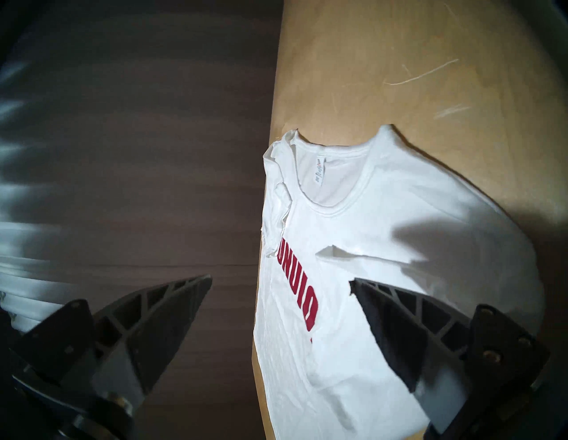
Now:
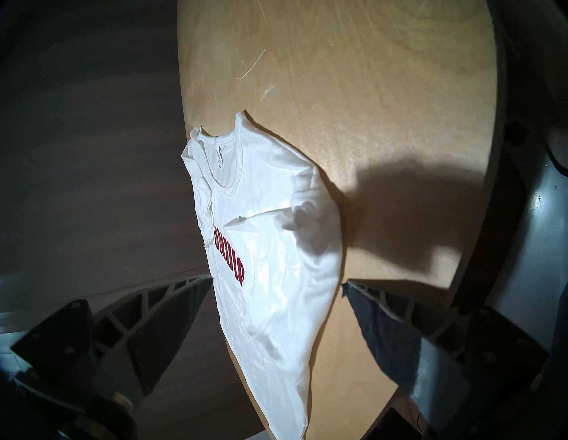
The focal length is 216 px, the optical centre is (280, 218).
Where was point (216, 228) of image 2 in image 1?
[285, 241]
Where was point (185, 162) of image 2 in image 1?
[265, 163]
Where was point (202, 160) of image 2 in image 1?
[288, 165]
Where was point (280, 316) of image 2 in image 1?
[370, 388]
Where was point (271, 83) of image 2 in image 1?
[462, 103]
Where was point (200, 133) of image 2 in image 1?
[296, 137]
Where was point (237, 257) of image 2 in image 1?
[309, 285]
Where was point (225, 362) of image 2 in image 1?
[241, 362]
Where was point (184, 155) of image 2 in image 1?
[266, 156]
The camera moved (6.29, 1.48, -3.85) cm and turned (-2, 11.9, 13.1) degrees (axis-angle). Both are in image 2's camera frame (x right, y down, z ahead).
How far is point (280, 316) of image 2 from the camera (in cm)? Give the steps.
Match in image 1: (370, 388)
Lens distortion: too large to triangulate
Depth by eye ≈ 19.8 cm
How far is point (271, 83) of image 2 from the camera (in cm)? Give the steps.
Match in image 1: (462, 103)
Lens distortion: too large to triangulate
Depth by eye ≈ 14.3 cm
